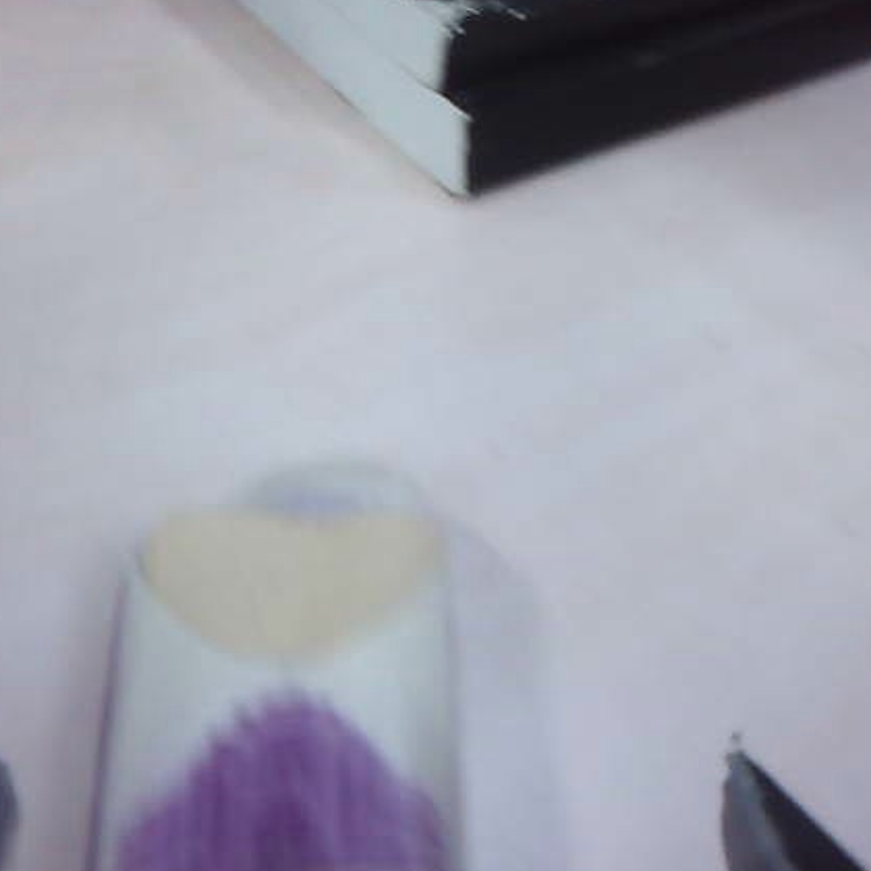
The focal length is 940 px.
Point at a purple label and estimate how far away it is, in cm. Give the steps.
Position in the image: (289, 803)
Endpoints: (167, 794), (429, 798)
Size in the image = √((429 − 167)² + (798 − 794)²) = 262 px
Physical size ≈ 3.5 cm
Distance = focal length × physical size ÷ size in the image = 940 × 3.5 ÷ 262 = 12.6 cm
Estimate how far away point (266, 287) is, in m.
0.242
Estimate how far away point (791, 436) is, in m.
0.221
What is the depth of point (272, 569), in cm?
15.2
